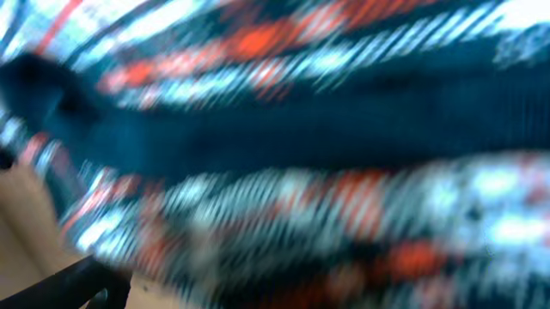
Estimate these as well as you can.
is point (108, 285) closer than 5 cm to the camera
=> no
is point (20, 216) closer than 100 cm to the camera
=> yes
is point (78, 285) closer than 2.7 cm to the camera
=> no
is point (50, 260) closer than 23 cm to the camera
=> no
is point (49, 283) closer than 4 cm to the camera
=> no
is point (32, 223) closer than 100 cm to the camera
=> yes
